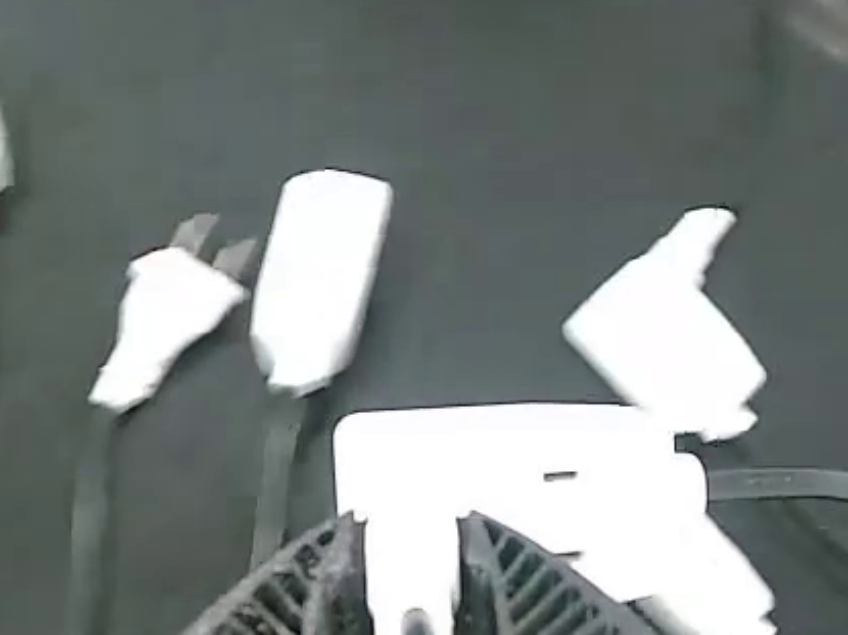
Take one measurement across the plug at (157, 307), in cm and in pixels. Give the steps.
Physical span ~ 2.4 cm
Edge pixels: (127, 278), (193, 341)
Apparent span = sqrt((193 - 127)**2 + (341 - 278)**2) = 91 px
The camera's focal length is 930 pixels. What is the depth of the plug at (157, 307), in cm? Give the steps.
Distance = focal length * physical span / apparent span = 930 * 2.4 / 91 = 24.5 cm
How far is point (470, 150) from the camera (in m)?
0.30
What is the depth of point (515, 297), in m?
0.29
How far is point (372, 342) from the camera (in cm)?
27.3
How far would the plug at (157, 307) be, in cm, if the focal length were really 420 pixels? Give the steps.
Distance = focal length * physical span / apparent span = 420 * 2.4 / 91 = 11.1 cm
